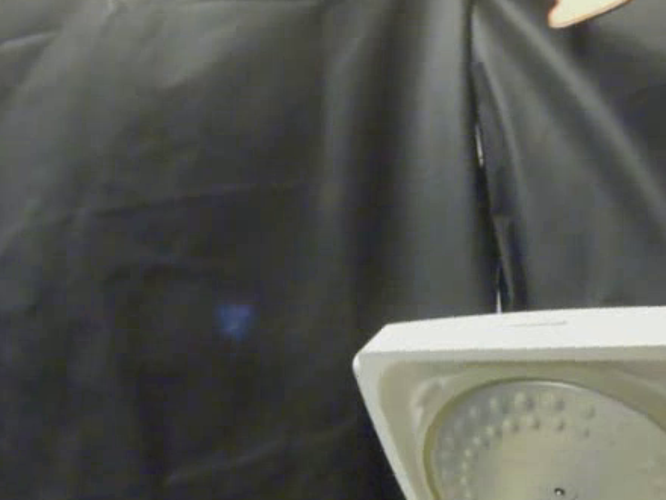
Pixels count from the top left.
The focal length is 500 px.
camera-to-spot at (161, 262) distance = 78.6 centimetres.
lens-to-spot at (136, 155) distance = 79.6 centimetres.
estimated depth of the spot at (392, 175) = 83.9 centimetres.
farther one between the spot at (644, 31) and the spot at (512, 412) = The spot at (644, 31).
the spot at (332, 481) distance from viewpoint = 73.5 centimetres.
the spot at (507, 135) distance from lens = 80.3 centimetres.
